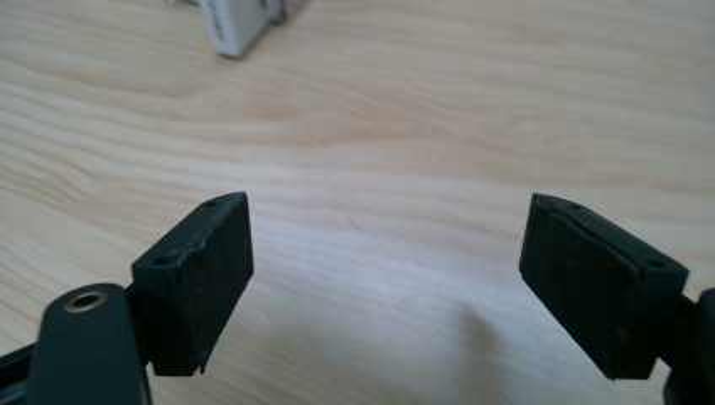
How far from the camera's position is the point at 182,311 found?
0.07 metres

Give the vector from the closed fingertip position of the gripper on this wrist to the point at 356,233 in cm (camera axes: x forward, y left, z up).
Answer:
(2.0, 0.9, -0.5)

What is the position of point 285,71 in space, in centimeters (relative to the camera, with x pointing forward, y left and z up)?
(18.8, 3.7, 6.7)

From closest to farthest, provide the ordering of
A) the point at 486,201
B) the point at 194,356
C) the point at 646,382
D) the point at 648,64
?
the point at 194,356 → the point at 646,382 → the point at 486,201 → the point at 648,64

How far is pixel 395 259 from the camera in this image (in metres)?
0.13

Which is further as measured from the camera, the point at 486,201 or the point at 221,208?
the point at 486,201

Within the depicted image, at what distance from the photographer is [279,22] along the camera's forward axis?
21.4cm

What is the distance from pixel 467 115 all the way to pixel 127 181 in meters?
0.15

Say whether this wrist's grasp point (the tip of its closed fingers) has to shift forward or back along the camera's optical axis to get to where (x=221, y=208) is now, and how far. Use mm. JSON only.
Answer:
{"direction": "back", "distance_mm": 28}

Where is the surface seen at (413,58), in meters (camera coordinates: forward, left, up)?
(0.194, -0.030, 0.077)

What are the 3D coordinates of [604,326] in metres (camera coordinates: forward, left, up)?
(0.070, -0.048, -0.024)

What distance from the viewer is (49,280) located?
123mm

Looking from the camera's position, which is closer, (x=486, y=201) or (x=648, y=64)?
(x=486, y=201)

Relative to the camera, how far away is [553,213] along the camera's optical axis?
3.29 inches

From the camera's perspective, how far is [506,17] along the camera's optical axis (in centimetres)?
21.8

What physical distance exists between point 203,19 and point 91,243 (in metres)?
0.15

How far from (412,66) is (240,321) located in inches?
5.78

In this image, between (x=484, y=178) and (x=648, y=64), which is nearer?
(x=484, y=178)

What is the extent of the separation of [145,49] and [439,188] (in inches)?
7.00

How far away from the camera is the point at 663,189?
5.63 inches

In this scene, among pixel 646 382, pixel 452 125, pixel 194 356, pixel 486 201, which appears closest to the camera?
pixel 194 356

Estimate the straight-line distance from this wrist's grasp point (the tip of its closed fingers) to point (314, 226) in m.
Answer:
0.03

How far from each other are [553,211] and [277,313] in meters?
0.08

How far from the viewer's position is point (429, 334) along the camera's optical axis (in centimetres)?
11.2

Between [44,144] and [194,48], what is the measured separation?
8.7 cm

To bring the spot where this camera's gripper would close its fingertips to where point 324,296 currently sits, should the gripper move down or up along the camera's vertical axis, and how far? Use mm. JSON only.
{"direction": "down", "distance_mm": 24}

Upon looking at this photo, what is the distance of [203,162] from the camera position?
0.15m
